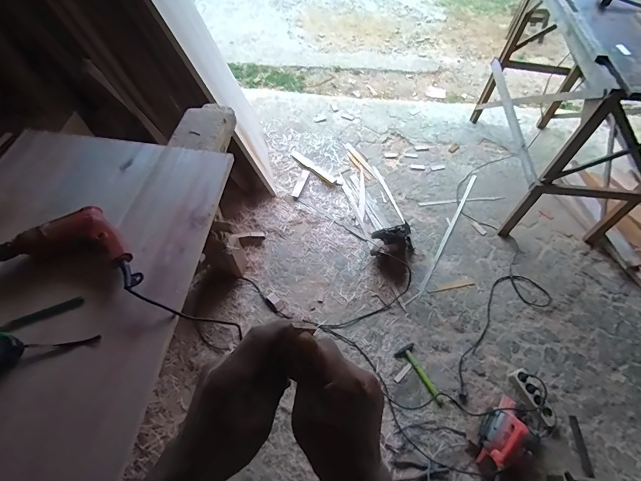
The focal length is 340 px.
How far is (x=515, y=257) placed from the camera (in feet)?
5.345

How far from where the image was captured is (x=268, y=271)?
156.4 cm

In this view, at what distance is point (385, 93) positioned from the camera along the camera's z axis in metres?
2.509

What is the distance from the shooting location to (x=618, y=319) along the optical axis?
146.9cm

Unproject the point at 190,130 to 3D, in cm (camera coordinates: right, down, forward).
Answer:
(-39.6, -33.4, 104.3)

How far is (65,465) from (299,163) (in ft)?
5.402

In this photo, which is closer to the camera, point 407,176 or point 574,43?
point 574,43

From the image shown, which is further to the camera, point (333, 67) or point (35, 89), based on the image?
point (333, 67)

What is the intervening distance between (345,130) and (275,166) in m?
0.526

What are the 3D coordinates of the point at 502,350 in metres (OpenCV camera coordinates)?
(0.741, 0.445, 1.396)

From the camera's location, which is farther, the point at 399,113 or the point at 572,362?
the point at 399,113

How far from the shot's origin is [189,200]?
83.6 cm

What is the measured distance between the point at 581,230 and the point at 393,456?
1.355 m

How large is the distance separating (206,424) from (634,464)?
1.619 m

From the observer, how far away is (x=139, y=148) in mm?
912

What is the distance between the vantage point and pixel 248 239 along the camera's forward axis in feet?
5.295

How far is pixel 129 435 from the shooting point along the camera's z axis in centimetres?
58.2

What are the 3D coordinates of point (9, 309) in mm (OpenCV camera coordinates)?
(-591, 130, 653)

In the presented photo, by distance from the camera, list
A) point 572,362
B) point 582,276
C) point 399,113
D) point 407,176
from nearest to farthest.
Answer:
point 572,362 < point 582,276 < point 407,176 < point 399,113

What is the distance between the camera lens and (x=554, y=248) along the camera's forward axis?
1.650 meters

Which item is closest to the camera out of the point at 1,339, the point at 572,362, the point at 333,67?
the point at 1,339

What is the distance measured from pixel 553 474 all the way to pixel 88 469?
4.441 ft

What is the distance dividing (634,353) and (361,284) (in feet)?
3.672
